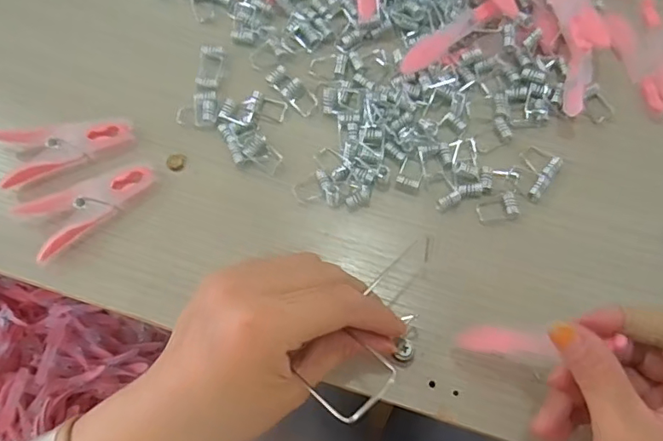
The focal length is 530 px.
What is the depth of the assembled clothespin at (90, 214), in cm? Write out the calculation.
Endpoints: (23, 216), (145, 166)
True size ≈ 7.6 cm
Size in the image = √((145 − 23)² + (216 − 166)²) = 132 px
Depth = focal length × true size ÷ size in the image = 530 × 7.6 ÷ 132 = 30.5 cm
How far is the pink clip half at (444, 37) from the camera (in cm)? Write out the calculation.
Endpoints: (399, 70), (498, 10)
True size ≈ 7.0 cm
Size in the image = √((498 − 399)² + (70 − 10)²) = 116 px
Depth = focal length × true size ÷ size in the image = 530 × 7.0 ÷ 116 = 32.0 cm
